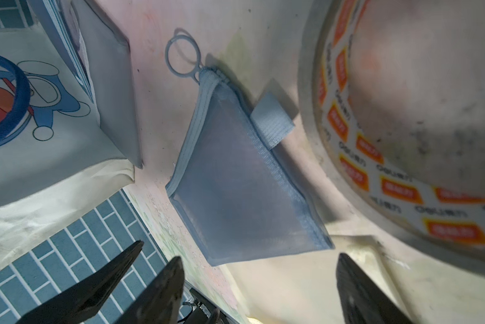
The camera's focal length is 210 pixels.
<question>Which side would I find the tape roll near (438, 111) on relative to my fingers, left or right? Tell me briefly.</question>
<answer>Right!</answer>
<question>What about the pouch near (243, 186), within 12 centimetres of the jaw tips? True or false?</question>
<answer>true</answer>
